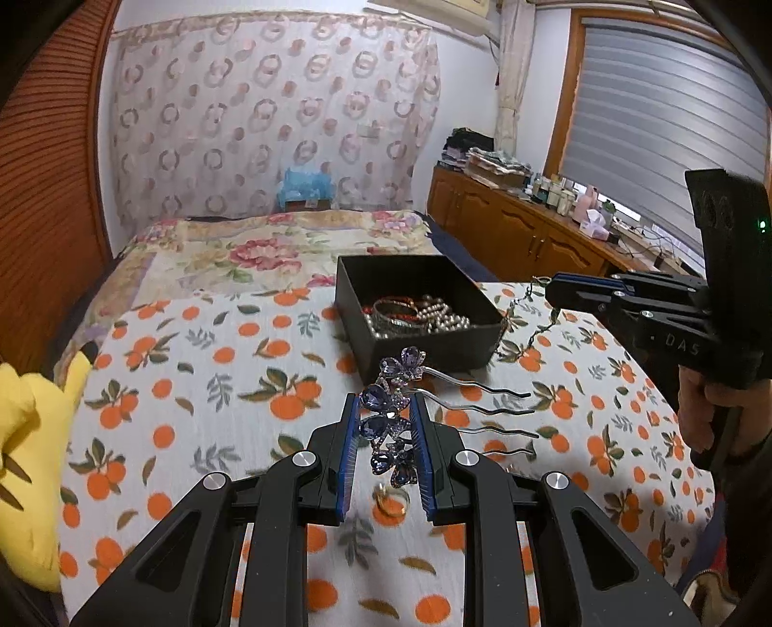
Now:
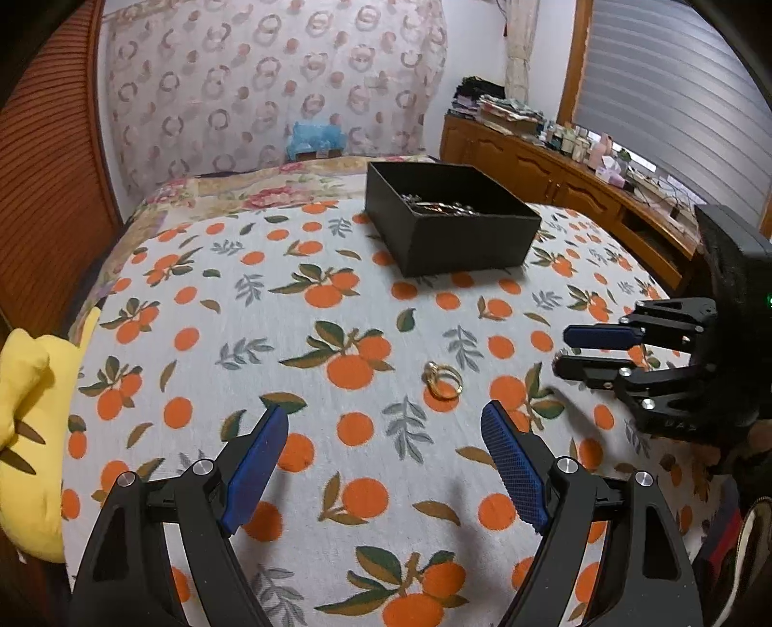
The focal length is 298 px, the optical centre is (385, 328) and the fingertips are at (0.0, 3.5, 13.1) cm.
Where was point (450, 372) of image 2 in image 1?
[399, 491]
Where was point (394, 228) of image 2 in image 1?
[358, 335]
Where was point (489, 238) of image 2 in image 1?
[451, 349]
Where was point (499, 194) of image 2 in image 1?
[469, 291]
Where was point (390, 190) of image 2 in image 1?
[354, 297]
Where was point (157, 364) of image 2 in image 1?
[139, 457]
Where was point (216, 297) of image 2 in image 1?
[190, 397]
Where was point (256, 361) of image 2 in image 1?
[226, 470]
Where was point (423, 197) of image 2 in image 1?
[393, 293]
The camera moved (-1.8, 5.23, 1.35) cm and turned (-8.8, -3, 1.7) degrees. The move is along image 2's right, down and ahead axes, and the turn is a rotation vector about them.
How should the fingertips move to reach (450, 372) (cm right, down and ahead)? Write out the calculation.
In image 1: (399, 491)
Lens distortion: too large to triangulate
Depth by eye ≈ 17.9 cm
Right of the camera = (x - centre x) × depth / focal length = (450 - 385) × 17.9 / 298 = 3.9 cm
Down from the camera = (y - centre y) × depth / focal length = (372 - 328) × 17.9 / 298 = 2.6 cm
From the fingertips = (right, down, depth) - fingertips = (3.9, 2.6, 17.9) - (0.0, 3.5, 13.1) = (3.9, -0.9, 4.8) cm
Between the fingers? no
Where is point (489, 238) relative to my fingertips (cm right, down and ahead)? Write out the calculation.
In image 1: (451, 349)
Lens distortion: too large to triangulate
Depth by eye ≈ 22.5 cm
Right of the camera ≈ 8.5 cm
Down from the camera ≈ -7.4 cm
From the fingertips = (right, down, depth) - fingertips = (8.5, -7.4, 22.5) - (0.0, 3.5, 13.1) = (8.5, -10.9, 9.4) cm
Between the fingers? no
